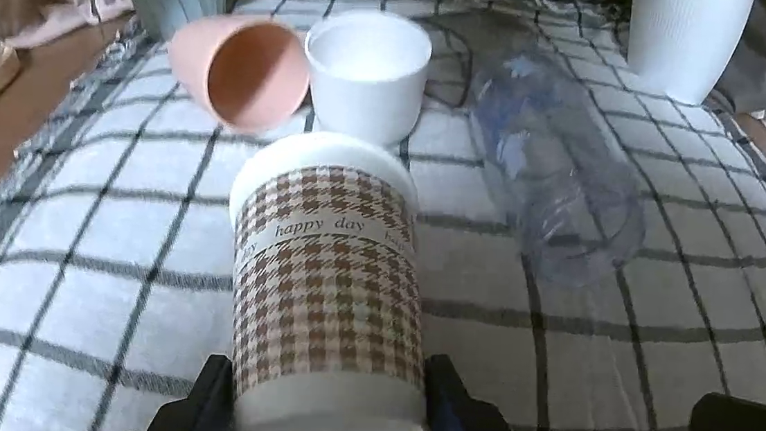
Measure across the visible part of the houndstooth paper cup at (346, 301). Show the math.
Physical size ≈ 5.0 cm
Edges: (233, 306), (419, 299)
Size in the image = √((419 − 233)² + (306 − 299)²) = 186 px
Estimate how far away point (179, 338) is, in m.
0.17
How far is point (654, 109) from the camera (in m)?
0.29
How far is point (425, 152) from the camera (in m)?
0.24
